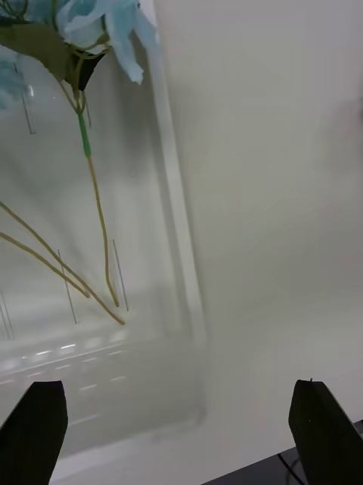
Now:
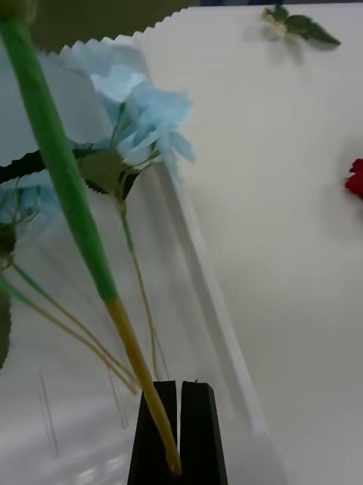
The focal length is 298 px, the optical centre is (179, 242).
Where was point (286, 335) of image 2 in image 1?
[249, 259]
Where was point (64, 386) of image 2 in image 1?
[19, 282]
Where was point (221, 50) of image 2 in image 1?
out of view
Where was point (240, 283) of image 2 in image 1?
[211, 203]
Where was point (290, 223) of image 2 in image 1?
[282, 142]
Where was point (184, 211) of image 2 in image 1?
[156, 114]
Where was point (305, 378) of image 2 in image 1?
[256, 300]
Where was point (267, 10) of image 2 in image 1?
out of view
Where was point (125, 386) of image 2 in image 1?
[80, 289]
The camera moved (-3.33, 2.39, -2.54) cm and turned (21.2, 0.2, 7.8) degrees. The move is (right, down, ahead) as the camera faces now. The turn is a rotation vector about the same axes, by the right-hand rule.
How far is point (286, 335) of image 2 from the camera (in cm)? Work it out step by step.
In image 1: (249, 259)
Lens distortion: small
Without the rotation = (249, 259) rotated by (-21.2, -0.2, -7.8) degrees = (264, 366)
Shift in y = 366 - 335 = 31 px
Pixels from centre = 366 - 242 = 124 px
Depth = (focal length · move down - pixels from centre · move ahead) / shift = (298 · 2.39 - 124 · (-2.54)) / 31 = (712.22 - (-314.96)) / 31 = 1027.18 / 31 = 33.1 cm
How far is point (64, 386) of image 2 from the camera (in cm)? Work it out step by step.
In image 1: (19, 282)
Lens distortion: small
Without the rotation = (19, 282) rotated by (-21.2, -0.2, -7.8) degrees = (10, 433)
Shift in x = 10 - 64 = -54 px
Pixels from centre = 10 - 179 = -169 px
Depth = (focal length · move right - pixels from centre · move ahead) / shift = (298 · (-3.33) - (-169) · (-2.54)) / (-54) = (-992.34 - 429.26) / (-54) = -1421.6 / (-54) = 26.3 cm
